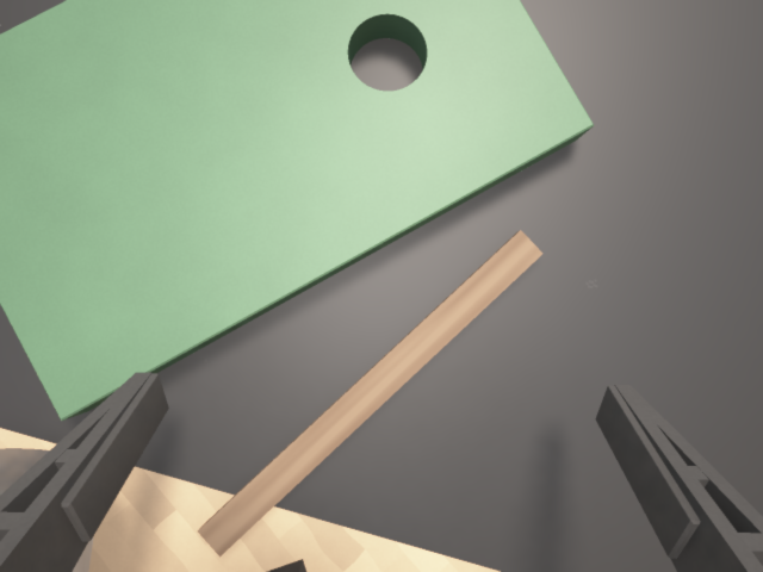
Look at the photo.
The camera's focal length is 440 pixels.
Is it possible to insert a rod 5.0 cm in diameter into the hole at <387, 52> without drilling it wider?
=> no
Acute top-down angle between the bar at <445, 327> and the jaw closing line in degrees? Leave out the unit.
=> 44
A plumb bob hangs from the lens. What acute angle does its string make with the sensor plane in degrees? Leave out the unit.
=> 87
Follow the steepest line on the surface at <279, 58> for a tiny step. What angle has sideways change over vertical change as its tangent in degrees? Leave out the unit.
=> 90
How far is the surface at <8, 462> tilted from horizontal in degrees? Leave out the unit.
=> 90
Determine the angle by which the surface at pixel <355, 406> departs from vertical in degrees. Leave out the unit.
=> 90
